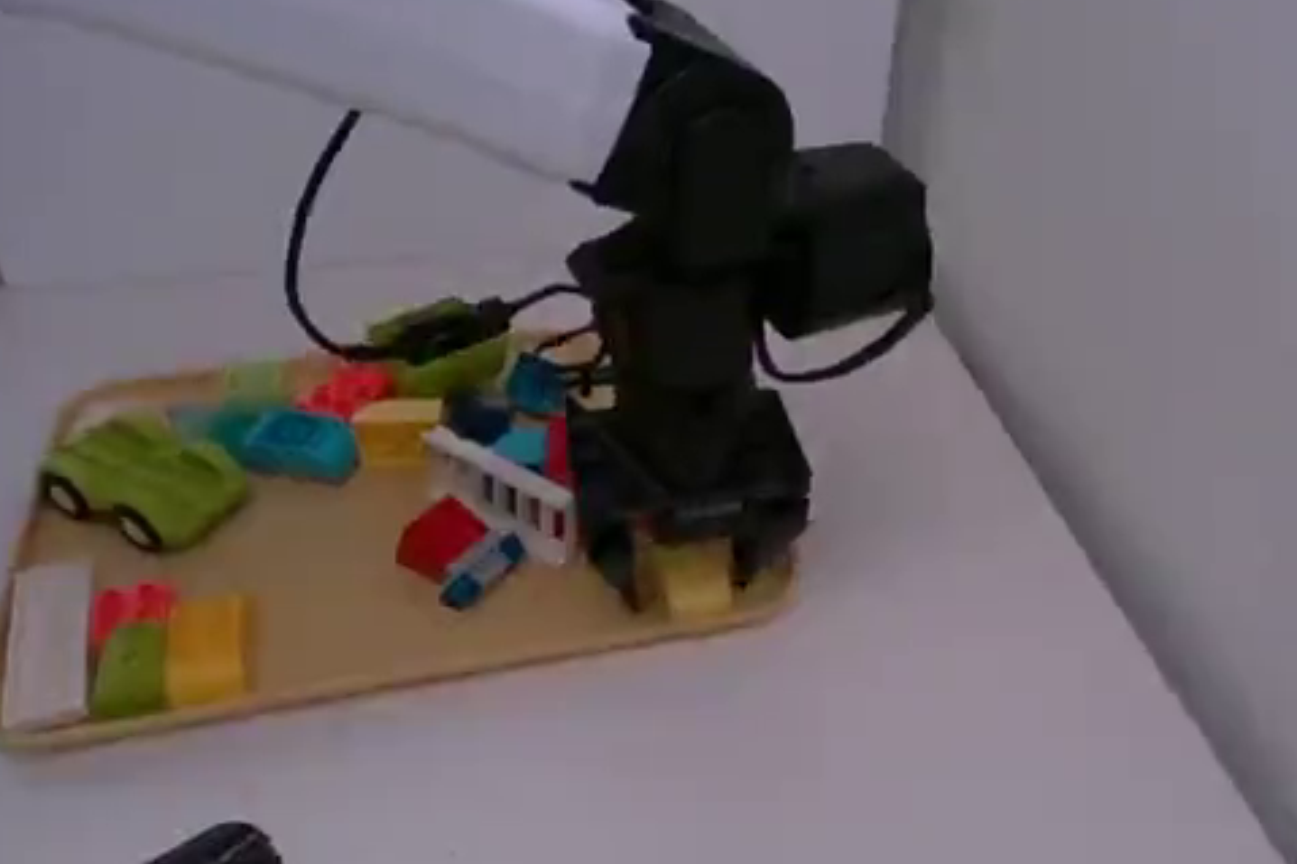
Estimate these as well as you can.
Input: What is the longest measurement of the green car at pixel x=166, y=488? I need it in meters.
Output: 0.093 meters
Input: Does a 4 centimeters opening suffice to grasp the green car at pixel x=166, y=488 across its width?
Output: No
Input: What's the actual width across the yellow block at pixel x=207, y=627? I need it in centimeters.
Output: 3.4 centimeters
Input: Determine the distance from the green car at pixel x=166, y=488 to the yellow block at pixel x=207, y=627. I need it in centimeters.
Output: 10.1 centimeters
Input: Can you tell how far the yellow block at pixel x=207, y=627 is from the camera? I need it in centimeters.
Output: 48.7 centimeters
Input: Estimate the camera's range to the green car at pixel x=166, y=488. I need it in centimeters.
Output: 54.4 centimeters
